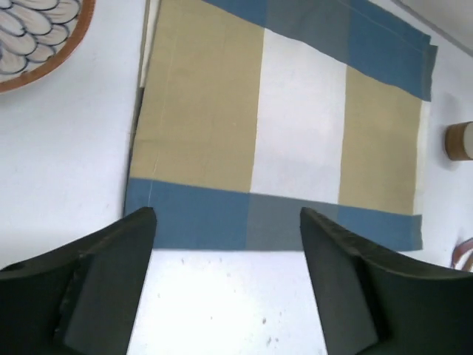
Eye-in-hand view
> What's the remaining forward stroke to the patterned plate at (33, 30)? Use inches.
about 6.2 inches
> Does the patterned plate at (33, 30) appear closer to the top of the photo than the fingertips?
yes
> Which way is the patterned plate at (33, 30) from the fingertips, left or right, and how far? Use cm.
left by 15.8 centimeters
